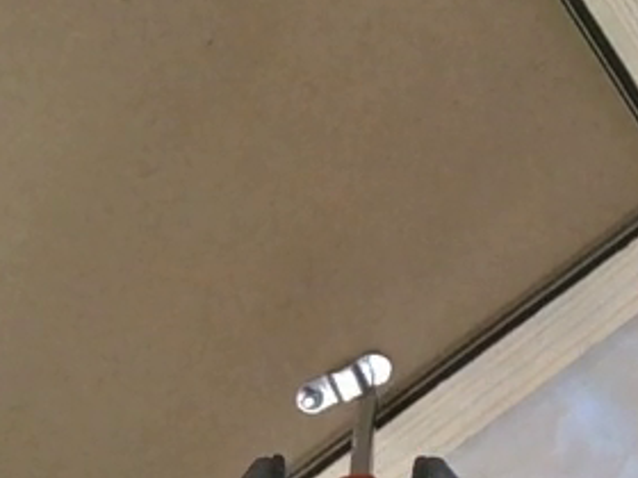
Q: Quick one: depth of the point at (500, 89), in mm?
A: 233
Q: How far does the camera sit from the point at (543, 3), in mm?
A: 232
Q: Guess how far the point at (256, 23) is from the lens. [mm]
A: 227
